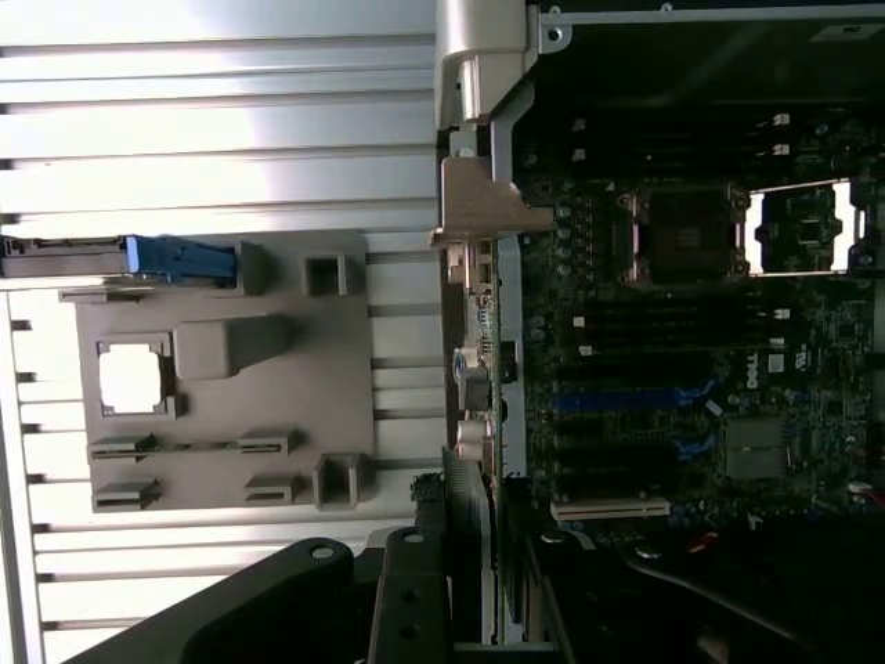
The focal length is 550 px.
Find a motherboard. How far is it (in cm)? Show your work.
Position in the image: (699, 289)
Endpoints: (699, 115), (699, 526)
Size in pixels = 526 - 115 = 411 px
Actual size ≈ 30.3 cm
Depth = focal length × actual size / size in pixels = 550 × 30.3 / 411 = 40.5 cm
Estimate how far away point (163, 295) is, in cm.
40.2
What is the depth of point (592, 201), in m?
0.387
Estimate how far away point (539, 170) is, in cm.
38.7
